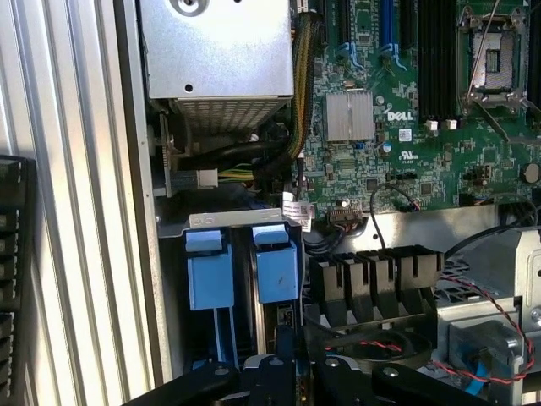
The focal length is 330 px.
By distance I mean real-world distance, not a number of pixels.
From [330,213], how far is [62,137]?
0.797ft

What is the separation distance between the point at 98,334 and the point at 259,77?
28.7 centimetres

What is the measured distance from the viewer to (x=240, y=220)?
15.7 centimetres

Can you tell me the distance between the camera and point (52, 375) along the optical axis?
0.997 feet

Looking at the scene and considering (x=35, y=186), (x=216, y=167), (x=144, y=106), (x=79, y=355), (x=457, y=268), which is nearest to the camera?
(x=144, y=106)

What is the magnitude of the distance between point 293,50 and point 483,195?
253 millimetres

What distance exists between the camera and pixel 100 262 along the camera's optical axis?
300 mm

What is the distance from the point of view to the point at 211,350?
194 millimetres

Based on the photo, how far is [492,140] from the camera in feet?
1.080

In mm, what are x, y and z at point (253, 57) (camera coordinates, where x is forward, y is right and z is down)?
(141, -7, -63)

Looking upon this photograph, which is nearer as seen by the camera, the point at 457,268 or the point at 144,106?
the point at 144,106

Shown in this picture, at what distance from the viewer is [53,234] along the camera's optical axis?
0.950 feet

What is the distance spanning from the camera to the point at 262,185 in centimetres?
25.0

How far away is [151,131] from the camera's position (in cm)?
14.7

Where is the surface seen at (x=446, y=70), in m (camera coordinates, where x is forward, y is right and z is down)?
(0.309, 0.166, -0.128)

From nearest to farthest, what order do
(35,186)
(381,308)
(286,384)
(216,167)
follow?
(286,384) < (216,167) < (381,308) < (35,186)

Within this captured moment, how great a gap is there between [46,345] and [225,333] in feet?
0.707

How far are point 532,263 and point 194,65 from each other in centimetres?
28.5

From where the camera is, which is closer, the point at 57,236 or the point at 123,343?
the point at 57,236

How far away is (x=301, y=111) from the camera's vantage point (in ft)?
0.707

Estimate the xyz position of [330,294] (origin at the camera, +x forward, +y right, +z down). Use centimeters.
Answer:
(23.5, 4.2, 6.2)

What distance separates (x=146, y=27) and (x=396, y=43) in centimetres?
24.4

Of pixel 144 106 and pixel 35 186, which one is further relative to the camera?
pixel 35 186
